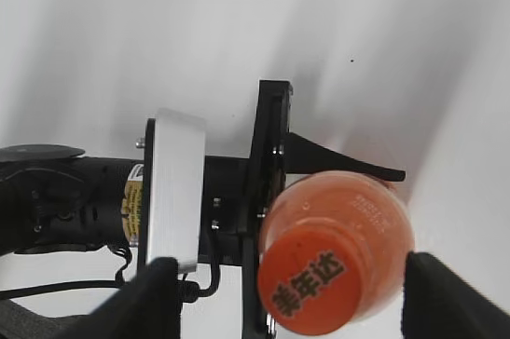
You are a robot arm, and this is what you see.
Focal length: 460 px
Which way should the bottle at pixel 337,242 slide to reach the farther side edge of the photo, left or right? Left.
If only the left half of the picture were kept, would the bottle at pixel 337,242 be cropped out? Yes.
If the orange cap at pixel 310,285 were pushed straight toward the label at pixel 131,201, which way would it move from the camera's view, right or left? Left.
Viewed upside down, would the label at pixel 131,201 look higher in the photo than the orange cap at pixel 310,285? No.
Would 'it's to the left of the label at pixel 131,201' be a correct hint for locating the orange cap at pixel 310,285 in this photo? No.
